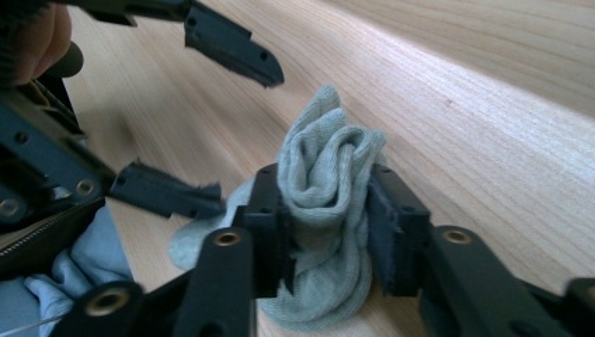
Q1. the depth at the grey sock at (326, 174)? Tell me briefly.
A1. The camera is 8.7 cm from the grey sock at (326, 174).

Q2. Tell me which of the point at (466, 202) and the point at (114, 83) is more distant from the lens. Tell me briefly.
A2. My answer is the point at (114, 83).

Q3. How far is the point at (306, 89) beyond the point at (550, 62) as seen from the camera? Tell me briefly.
A3. Around 4.5 cm, I think.

Q4. Roughly how far is the grey sock at (326, 174) from the point at (87, 247) in the actual scene? Tell me briefly.
A4. 28.0 cm

Q5. Quick one: depth of the point at (301, 104)? Tell me briefly.
A5. The camera is 14.5 cm from the point at (301, 104).

Q6. Work out how far the point at (507, 111) is from the camera's viewpoint. Tell me briefly.
A6. Estimated at 10.3 cm.

Q7. Depth of the point at (87, 247) from the viewer? Tell me briefly.
A7. That's 27.4 cm.

